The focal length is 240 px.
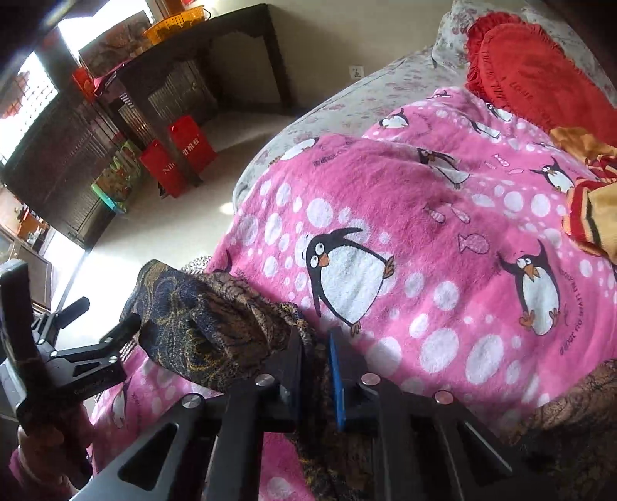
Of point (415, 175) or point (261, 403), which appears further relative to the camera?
point (415, 175)

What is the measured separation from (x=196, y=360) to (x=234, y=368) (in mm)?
27

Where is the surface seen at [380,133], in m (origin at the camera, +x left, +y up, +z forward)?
(-0.069, 0.138, 0.199)

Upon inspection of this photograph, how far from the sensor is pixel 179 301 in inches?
6.07

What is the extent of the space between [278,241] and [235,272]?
4.6cm

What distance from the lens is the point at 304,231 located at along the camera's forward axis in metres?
0.135

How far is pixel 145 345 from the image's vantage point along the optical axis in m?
0.161

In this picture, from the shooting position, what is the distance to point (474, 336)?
0.086 meters

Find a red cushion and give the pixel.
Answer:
[540, 77]

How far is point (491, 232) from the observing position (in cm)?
10.3

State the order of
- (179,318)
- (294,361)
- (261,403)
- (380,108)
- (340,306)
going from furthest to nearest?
1. (380,108)
2. (179,318)
3. (340,306)
4. (294,361)
5. (261,403)

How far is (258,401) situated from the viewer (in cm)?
6.6

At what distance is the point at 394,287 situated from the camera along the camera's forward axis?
10.8cm

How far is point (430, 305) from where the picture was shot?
0.099 metres

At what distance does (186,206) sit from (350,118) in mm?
1042

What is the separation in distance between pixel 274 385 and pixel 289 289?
2.88 inches

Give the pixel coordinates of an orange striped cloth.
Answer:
(590, 208)

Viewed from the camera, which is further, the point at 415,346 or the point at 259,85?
the point at 259,85

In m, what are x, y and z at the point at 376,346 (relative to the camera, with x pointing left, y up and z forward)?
(-0.032, -0.036, 0.109)
